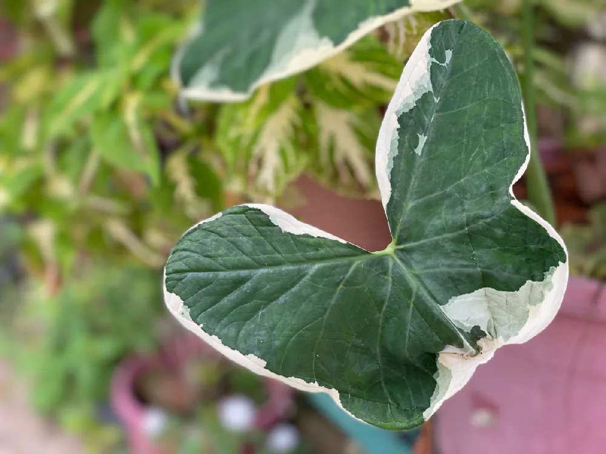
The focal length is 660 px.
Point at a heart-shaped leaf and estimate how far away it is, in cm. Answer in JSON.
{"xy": [407, 284], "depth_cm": 29.3}
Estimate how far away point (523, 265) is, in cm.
27.6
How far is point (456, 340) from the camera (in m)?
0.283
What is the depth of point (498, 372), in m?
0.436
